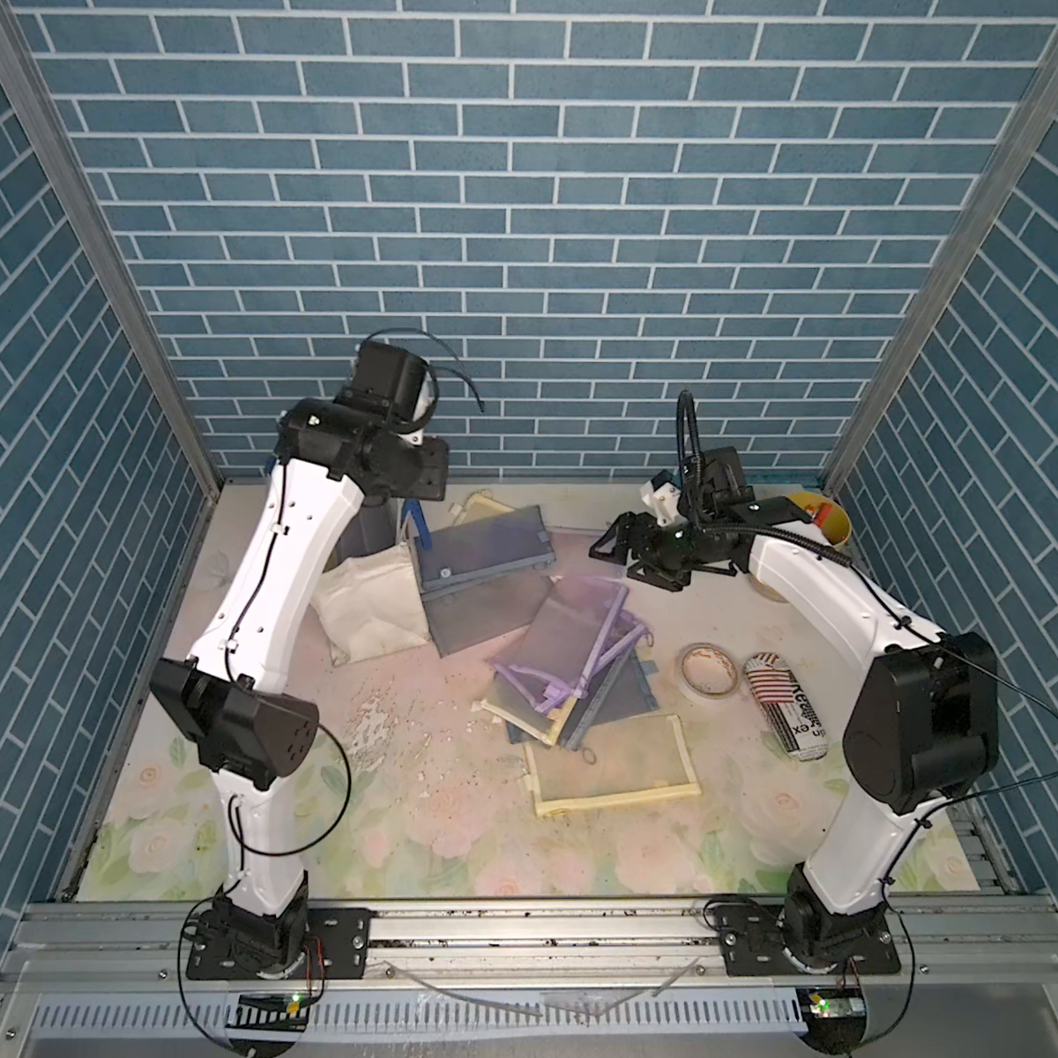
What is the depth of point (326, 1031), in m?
0.704
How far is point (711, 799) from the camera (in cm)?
86.3
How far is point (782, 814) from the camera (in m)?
0.852
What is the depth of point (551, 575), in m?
1.082
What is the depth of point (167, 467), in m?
1.118
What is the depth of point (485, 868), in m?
0.808
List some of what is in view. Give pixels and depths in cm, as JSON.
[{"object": "aluminium front rail", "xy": [97, 949], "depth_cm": 75.9}, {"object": "striped flag drink can", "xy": [778, 691], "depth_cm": 92.7}]
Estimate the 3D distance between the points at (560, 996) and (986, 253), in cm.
109.6
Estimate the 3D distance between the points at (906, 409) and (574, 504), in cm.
57.0
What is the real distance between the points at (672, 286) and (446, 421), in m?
0.437
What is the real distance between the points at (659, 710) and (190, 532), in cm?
88.9
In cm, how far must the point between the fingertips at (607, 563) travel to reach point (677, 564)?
12.6
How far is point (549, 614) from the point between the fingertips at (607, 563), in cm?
16.8
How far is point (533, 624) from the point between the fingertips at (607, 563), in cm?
17.3
